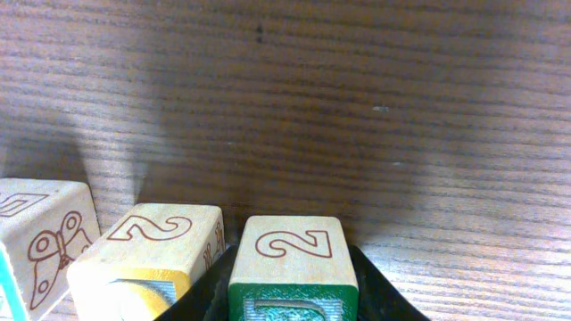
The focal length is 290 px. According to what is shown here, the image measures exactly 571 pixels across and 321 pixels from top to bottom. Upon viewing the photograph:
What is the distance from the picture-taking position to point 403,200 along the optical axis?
0.295 ft

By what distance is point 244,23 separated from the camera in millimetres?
74

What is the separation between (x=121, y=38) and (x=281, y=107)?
46mm

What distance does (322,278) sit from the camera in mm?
68

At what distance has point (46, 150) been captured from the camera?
0.289ft

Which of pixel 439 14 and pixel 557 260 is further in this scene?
pixel 557 260

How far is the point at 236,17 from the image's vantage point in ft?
0.242

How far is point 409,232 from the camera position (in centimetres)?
9.4

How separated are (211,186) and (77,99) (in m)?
0.045

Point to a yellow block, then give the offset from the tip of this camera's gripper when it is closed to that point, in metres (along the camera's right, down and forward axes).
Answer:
(147,259), offset (-0.033, -0.010, -0.026)

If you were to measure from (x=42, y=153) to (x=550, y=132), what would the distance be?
0.150 metres

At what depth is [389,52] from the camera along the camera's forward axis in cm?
7.5

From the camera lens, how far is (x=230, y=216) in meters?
0.094

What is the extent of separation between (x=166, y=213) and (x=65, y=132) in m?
0.039

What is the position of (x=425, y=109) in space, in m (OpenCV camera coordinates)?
(0.038, -0.014, 0.080)

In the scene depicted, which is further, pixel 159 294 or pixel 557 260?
pixel 557 260

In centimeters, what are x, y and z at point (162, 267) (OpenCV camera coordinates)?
(-2.9, 2.5, 6.7)

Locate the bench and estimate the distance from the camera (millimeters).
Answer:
(357, 107), 81 millimeters

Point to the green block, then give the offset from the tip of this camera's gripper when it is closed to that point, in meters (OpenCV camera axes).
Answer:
[293,267], offset (0.002, -0.007, -0.024)

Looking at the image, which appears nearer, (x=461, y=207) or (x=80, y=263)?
(x=80, y=263)
